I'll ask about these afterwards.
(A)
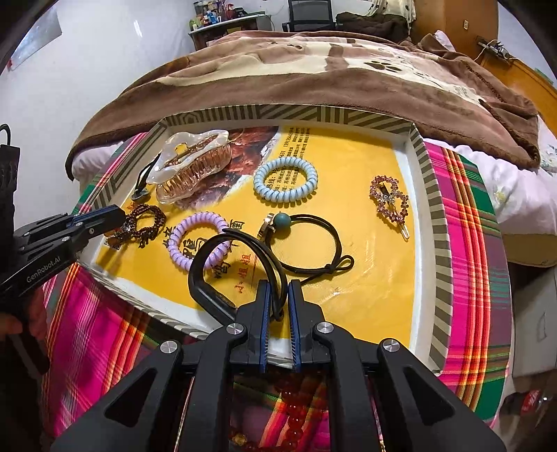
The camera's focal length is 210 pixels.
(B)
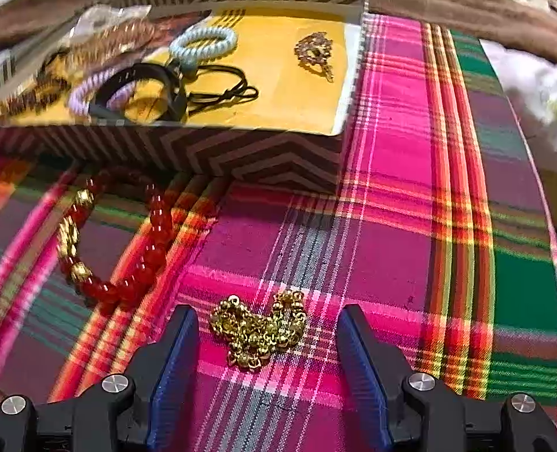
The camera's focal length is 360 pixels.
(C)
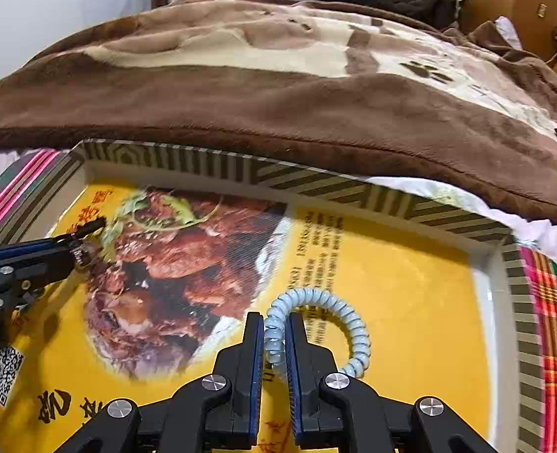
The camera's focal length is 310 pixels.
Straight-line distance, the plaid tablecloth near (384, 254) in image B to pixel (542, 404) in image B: 3.7 inches.
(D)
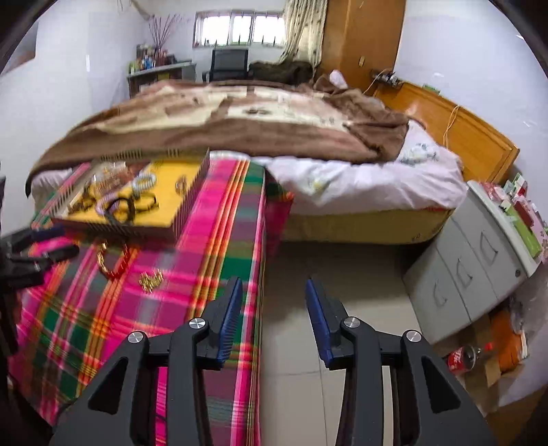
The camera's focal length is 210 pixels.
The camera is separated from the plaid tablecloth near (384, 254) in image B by 5.7 inches.
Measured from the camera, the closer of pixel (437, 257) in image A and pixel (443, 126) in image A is pixel (437, 257) in image A.
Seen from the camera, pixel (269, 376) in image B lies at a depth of 4.6 inches.
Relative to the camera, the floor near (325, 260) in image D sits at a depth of 35.9 inches.
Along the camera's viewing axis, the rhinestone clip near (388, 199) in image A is 6.3 inches out.
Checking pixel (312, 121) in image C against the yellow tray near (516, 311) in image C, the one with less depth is the yellow tray near (516, 311) in image C.
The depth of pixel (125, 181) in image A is 8.5 inches.
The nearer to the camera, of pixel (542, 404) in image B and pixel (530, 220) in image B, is pixel (542, 404) in image B.
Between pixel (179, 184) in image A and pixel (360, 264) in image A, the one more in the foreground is pixel (360, 264) in image A.
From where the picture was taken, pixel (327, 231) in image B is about 6.0 inches away.
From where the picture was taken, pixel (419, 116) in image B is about 7.8 inches away.
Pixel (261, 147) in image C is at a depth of 12.6 inches.
